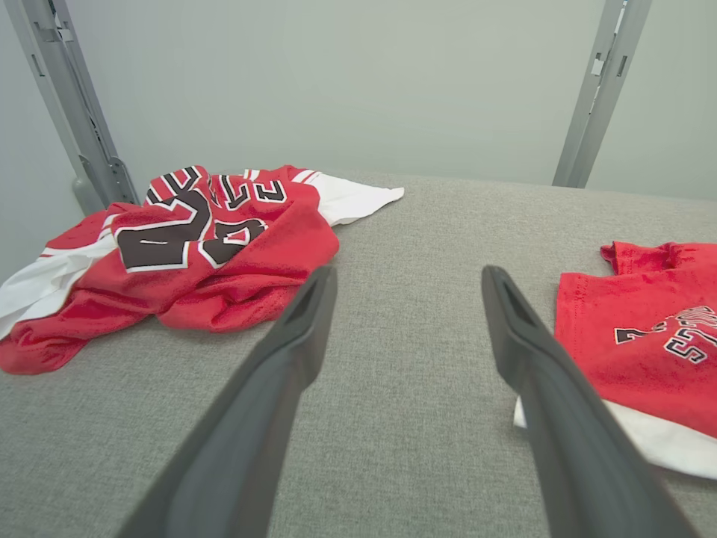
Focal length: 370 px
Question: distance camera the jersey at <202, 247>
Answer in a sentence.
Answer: It's roughly 0.238 m from the lens.

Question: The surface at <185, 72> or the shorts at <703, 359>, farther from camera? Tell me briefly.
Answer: the surface at <185, 72>

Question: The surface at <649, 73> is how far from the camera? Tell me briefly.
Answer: Roughly 0.576 m.

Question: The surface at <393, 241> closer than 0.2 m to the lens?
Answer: no

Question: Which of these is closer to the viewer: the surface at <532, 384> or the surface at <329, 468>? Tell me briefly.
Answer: The surface at <532, 384>, by the look of it.

